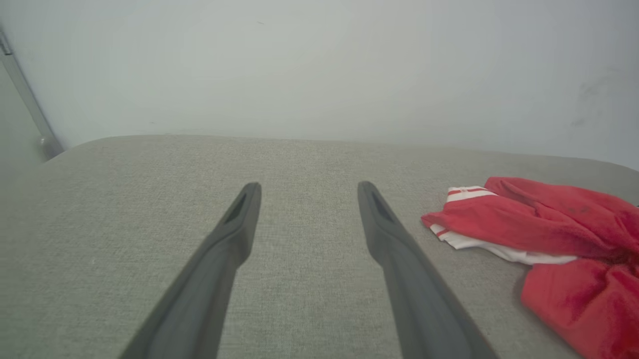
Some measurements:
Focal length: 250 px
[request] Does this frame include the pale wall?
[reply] yep
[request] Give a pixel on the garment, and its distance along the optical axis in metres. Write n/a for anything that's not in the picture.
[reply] (549, 240), 0.193 m
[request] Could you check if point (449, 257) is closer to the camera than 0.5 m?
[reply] yep
